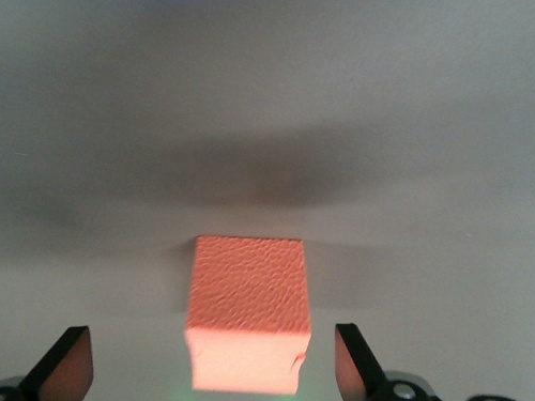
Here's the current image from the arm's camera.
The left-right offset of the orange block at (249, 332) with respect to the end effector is 0.015 meters right.
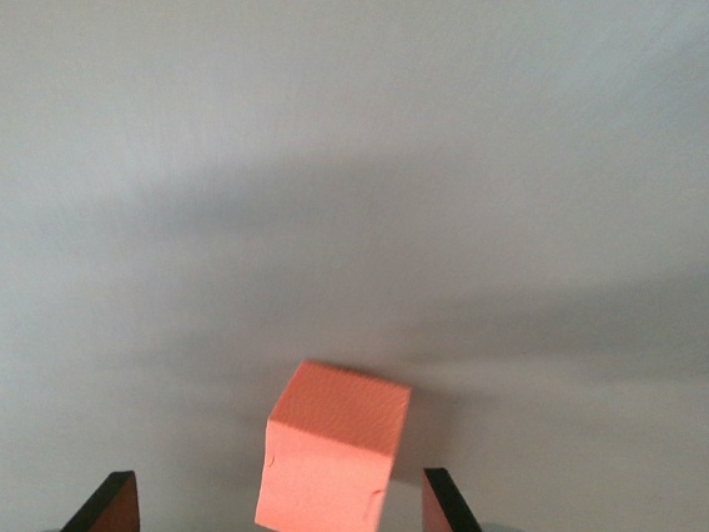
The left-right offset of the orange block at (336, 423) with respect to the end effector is 0.021 meters right.
